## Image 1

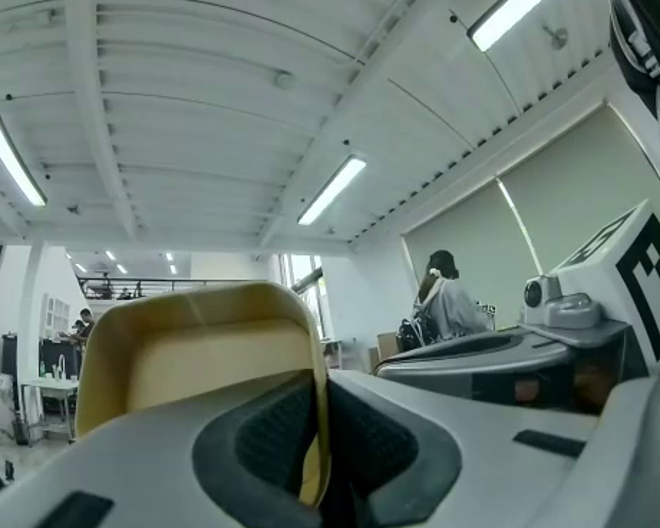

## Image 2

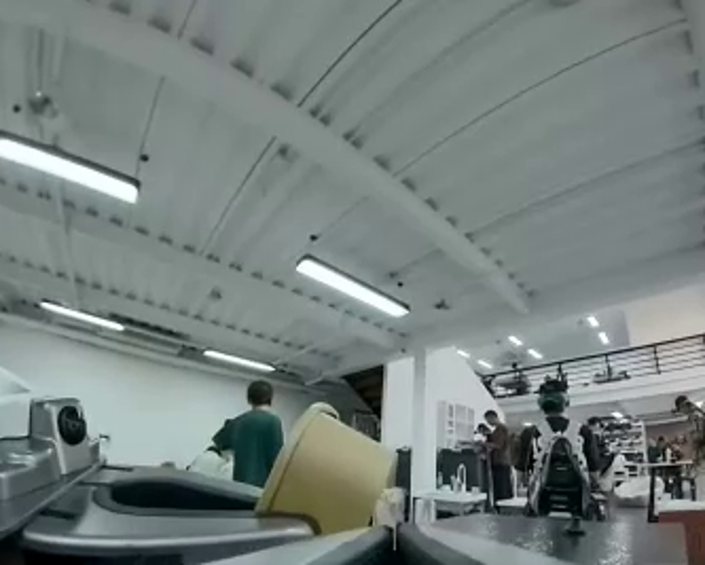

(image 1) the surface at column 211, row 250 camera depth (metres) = 3.31
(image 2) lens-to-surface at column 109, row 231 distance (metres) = 2.96
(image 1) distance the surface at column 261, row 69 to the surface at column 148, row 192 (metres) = 1.97
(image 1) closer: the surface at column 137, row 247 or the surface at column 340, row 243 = surface at column 137, row 247
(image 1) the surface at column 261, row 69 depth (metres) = 1.30
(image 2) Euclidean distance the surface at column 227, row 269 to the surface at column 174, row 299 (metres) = 1.41
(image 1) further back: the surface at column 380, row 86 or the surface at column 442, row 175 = surface at column 442, row 175
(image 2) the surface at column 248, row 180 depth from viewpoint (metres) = 2.48
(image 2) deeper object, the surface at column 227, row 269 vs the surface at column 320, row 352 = surface at column 320, row 352
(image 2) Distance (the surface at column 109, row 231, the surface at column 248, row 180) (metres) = 1.71
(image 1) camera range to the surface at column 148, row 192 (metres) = 2.10
